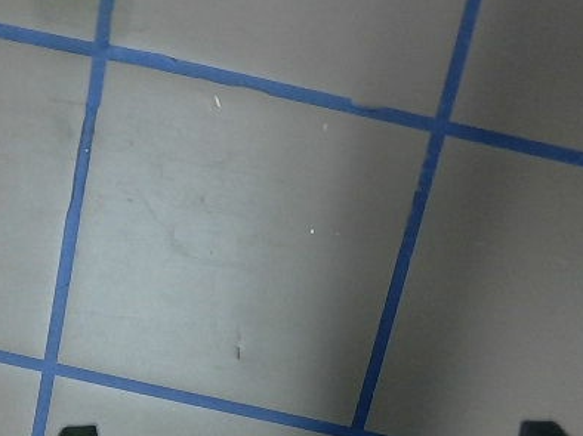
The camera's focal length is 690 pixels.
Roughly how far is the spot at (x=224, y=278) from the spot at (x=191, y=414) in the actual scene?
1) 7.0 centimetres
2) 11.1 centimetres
2)

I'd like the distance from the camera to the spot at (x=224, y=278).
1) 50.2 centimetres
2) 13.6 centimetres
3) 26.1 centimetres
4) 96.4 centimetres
1)

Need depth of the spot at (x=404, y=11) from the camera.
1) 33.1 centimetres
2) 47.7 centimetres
2)

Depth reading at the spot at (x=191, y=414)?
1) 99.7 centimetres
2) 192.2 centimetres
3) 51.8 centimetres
3)

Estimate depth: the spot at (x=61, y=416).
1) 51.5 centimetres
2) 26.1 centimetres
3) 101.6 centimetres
1)

